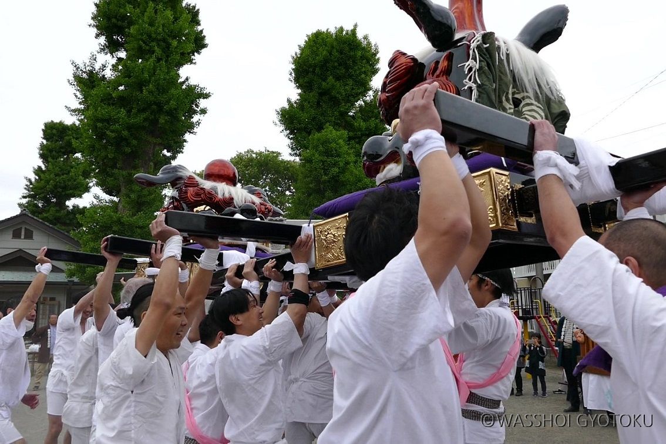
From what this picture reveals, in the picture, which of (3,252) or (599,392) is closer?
(599,392)

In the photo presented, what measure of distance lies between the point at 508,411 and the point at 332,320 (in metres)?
8.33

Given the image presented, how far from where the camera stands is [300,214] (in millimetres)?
14852

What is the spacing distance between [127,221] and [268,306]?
9046 mm

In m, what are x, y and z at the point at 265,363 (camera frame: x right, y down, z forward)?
(-0.45, 0.93, 3.38)

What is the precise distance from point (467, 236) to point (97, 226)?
1236 cm

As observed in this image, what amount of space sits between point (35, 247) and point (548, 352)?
81.8 ft

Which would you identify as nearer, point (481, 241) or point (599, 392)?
point (481, 241)

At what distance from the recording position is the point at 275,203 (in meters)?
26.0

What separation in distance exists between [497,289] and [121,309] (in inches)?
127

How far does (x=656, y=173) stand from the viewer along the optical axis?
4.81 ft

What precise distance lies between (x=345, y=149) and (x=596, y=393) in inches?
376

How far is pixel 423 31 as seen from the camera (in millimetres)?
2451

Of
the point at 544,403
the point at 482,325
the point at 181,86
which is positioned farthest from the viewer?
the point at 181,86

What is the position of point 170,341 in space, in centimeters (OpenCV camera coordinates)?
(-91, 67, 288)

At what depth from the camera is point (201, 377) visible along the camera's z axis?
3.78 m

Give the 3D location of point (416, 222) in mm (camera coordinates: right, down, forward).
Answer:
(258, 3, 1589)

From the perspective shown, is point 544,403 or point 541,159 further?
point 544,403

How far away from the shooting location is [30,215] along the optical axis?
26.5m

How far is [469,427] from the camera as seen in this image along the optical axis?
343cm

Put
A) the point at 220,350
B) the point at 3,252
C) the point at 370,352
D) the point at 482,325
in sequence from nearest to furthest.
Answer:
the point at 370,352, the point at 482,325, the point at 220,350, the point at 3,252

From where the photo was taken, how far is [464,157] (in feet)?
7.28

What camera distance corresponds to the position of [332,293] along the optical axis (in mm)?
5340
